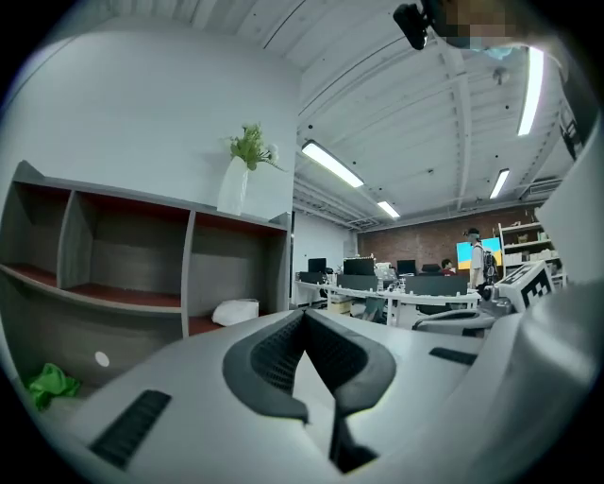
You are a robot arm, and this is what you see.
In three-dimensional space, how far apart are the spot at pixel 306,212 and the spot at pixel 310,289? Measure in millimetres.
In the real scene, the spot at pixel 306,212 and the spot at pixel 310,289 are separated by 2111 mm, point to point.
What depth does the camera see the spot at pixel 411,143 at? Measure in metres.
Measured from the camera, the spot at pixel 411,143 is 1.498 m away.
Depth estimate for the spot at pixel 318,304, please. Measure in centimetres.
The z-distance from the camera to the spot at pixel 318,304 is 355.7 cm.
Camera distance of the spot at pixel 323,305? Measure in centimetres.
The spot at pixel 323,305 lies at roughly 342.4 cm from the camera.
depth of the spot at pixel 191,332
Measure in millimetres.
The spot at pixel 191,332 has a depth from the camera of 230 mm.
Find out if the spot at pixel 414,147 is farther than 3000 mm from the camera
Nope
